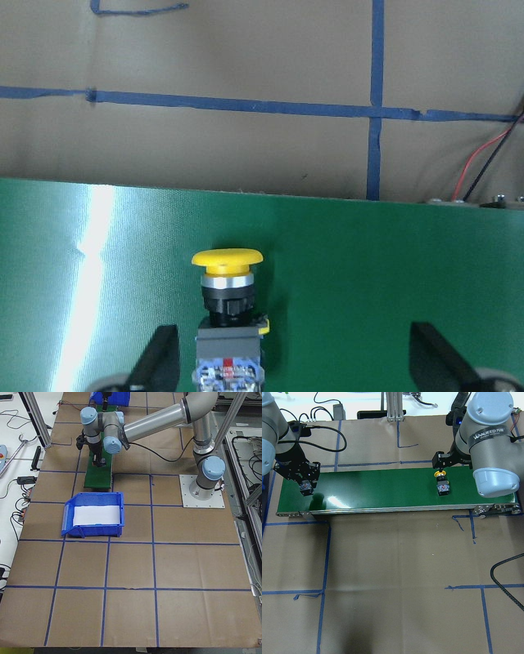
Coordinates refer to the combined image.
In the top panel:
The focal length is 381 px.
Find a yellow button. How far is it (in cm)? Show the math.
Position in the image: (228, 260)
Edges: (191, 262), (260, 262)
Apparent span = 260 - 191 = 69 px
Real span ≈ 3.9 cm
Distance = focal length * real span / apparent span = 381 * 3.9 / 69 = 21.5 cm
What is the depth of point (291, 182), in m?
0.306
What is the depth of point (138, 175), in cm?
30.8
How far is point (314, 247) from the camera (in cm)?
22.9
